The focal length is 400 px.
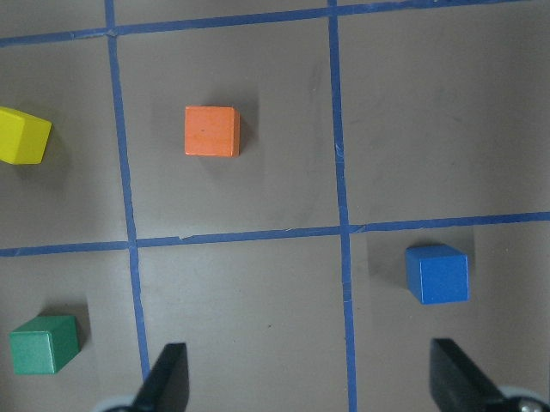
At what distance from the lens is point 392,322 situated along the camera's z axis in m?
0.465

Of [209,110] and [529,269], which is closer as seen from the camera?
[209,110]

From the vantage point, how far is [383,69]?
0.434 metres

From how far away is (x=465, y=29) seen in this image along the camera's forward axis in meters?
0.426

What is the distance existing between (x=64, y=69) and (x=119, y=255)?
0.218m

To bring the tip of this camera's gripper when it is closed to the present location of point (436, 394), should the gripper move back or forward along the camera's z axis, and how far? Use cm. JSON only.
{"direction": "back", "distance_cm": 2.0}

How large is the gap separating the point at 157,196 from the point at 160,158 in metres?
0.043

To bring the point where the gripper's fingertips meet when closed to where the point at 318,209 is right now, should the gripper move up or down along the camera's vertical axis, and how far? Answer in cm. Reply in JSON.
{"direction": "up", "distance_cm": 5.3}

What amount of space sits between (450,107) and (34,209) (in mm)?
484

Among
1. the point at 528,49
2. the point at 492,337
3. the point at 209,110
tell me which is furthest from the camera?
the point at 492,337

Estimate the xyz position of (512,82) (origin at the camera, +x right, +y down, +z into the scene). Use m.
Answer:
(0.255, -0.134, 0.431)

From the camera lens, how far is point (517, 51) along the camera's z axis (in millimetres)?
427

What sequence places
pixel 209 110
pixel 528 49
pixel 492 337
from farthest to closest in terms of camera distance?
pixel 492 337 → pixel 528 49 → pixel 209 110

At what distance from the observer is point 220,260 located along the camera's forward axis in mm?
463

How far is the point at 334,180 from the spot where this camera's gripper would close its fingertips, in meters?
0.306

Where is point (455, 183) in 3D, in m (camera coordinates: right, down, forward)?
(0.198, -0.025, 0.445)

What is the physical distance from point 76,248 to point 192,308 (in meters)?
0.153

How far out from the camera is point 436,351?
0.139 meters

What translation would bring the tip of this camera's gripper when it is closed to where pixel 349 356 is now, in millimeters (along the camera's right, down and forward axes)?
(74, 120, 311)

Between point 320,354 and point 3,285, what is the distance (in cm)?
38.6

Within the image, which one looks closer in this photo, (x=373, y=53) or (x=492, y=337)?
(x=373, y=53)

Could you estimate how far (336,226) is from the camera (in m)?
0.455

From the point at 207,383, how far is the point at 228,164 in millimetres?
264

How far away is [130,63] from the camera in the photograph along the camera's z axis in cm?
44.2

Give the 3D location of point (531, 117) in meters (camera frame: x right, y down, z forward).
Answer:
(0.278, -0.097, 0.434)

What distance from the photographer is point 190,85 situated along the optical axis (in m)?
0.442
